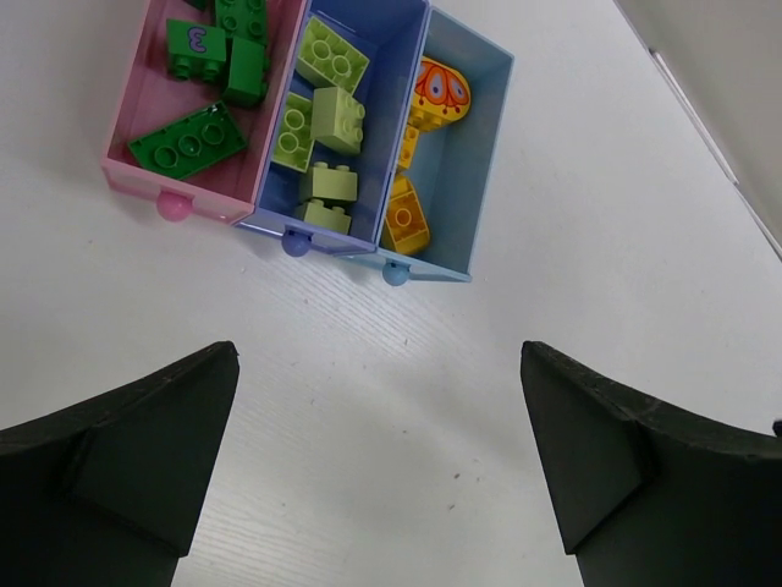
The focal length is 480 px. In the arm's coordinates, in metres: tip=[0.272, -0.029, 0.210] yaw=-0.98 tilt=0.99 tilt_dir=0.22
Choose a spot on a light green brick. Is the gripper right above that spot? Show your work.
Light green brick: at (337, 115)
Going straight down, the gripper lands at: (245, 325)
Gap right in the picture ≈ 0.048 m
Gap up in the picture ≈ 0.135 m
Picture right, in the arm's axes = (cos(yaw), sin(yaw)) = (cos(-0.98), sin(-0.98)) = (0.557, -0.830)
Picture up, in the arm's axes = (-sin(yaw), cos(yaw)) = (0.830, 0.557)
Move = gap right · picture right + gap up · picture up = 0.048 · (0.557, -0.830) + 0.135 · (0.830, 0.557) = (0.139, 0.035) m
Target = tip + move = (0.272, -0.029) + (0.139, 0.035) = (0.411, 0.006) m
Distance to move = √(0.139² + 0.035²) = 0.143 m
Lined up (within 0.02 m)? 0.143 ≥ 0.02, so no
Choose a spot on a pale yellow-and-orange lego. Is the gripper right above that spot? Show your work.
Pale yellow-and-orange lego: at (441, 98)
Going straight down, the gripper lands at: (245, 325)
Gap right in the picture ≈ 0.130 m
Gap up in the picture ≈ 0.163 m
Picture right, in the arm's axes = (cos(yaw), sin(yaw)) = (cos(-0.98), sin(-0.98)) = (0.557, -0.830)
Picture up, in the arm's axes = (-sin(yaw), cos(yaw)) = (0.830, 0.557)
Move = gap right · picture right + gap up · picture up = 0.130 · (0.557, -0.830) + 0.163 · (0.830, 0.557) = (0.208, -0.017) m
Target = tip + move = (0.272, -0.029) + (0.208, -0.017) = (0.480, -0.046) m
Distance to move = √(0.208² + (-0.017)²) = 0.209 m
Lined up (within 0.02 m)? 0.209 ≥ 0.02, so no
